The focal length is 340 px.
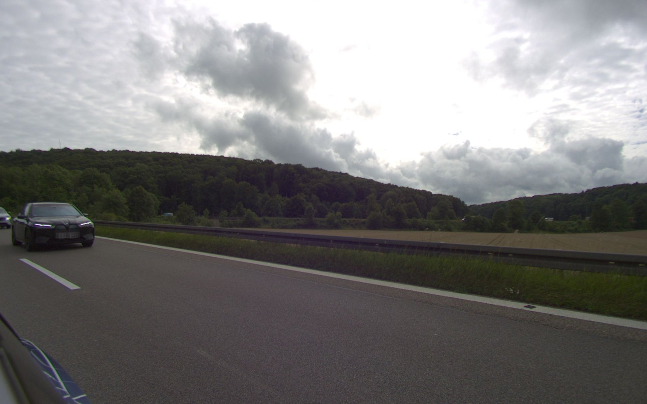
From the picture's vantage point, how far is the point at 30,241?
43.7ft

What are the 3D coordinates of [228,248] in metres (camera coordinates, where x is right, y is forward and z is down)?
(-2.76, 10.38, 1.42)

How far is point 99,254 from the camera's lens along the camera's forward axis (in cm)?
1123

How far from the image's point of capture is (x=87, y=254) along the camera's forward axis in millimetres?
11057

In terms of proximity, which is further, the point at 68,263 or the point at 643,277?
the point at 68,263

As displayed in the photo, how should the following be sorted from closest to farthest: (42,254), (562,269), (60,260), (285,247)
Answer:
(562,269), (285,247), (60,260), (42,254)

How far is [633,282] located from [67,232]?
58.3 feet

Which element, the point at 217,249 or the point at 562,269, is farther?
the point at 217,249

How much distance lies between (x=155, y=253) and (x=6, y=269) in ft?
12.1

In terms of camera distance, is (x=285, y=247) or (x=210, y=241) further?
(x=210, y=241)

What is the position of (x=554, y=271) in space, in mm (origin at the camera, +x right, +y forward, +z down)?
(3683, 5246, 1071)

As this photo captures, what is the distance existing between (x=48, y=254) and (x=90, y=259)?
8.42 ft

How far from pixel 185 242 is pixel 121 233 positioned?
6.35 m

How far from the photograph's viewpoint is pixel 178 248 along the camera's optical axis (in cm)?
1219

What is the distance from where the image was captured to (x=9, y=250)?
1254 cm

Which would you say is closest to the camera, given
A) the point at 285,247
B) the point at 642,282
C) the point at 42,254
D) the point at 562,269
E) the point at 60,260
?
the point at 642,282

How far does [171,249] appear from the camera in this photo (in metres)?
12.0

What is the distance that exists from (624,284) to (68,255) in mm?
13904

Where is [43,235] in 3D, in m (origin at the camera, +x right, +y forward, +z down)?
(-11.07, 13.56, 1.35)

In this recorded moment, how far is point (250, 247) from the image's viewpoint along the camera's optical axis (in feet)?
32.1

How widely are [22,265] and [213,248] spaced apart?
494 centimetres

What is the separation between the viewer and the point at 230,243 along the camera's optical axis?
10.4m

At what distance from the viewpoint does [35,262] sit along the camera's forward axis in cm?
945
